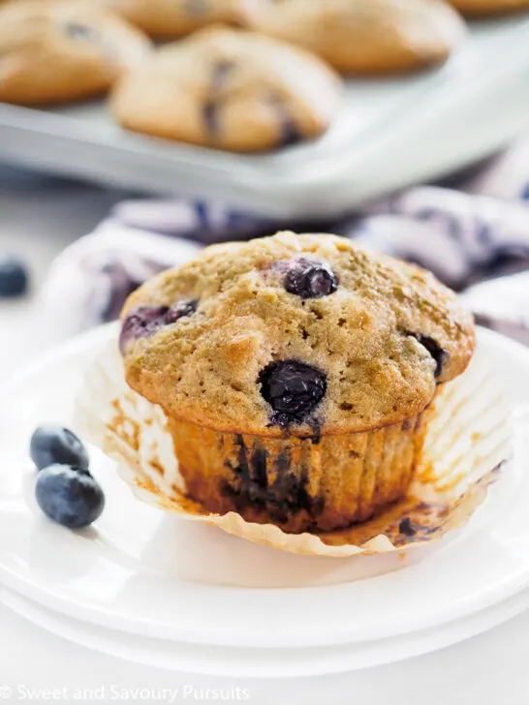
[request] At what distance from the camera does the blueberry muffin seen at x=295, y=375 appear?
[A] 20.5 cm [B] 32.1 cm
[reply] [B]
[request] At what distance from the camera does the blueberry pair appear?
[A] 32.6 cm [B] 48.6 cm
[reply] [A]
[request] At what distance from the camera does the paper muffin liner appear?
[A] 116.0 cm [B] 33.8 cm [C] 214.9 cm [D] 62.6 cm
[reply] [B]
